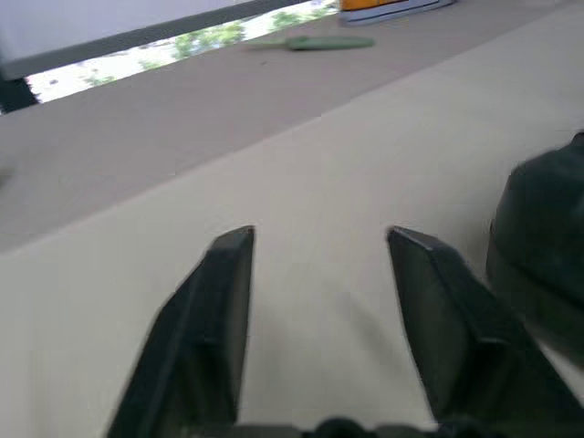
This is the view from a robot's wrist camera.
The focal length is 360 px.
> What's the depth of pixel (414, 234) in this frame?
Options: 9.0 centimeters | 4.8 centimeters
9.0 centimeters
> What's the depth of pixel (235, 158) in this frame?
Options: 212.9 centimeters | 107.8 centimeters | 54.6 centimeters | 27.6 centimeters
27.6 centimeters
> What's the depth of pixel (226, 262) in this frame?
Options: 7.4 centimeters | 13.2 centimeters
7.4 centimeters
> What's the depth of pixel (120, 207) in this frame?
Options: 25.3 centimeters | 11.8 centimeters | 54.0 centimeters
25.3 centimeters
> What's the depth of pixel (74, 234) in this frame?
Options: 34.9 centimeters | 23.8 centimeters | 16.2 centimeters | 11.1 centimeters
23.8 centimeters
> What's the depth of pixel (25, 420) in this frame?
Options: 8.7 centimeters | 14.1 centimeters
14.1 centimeters
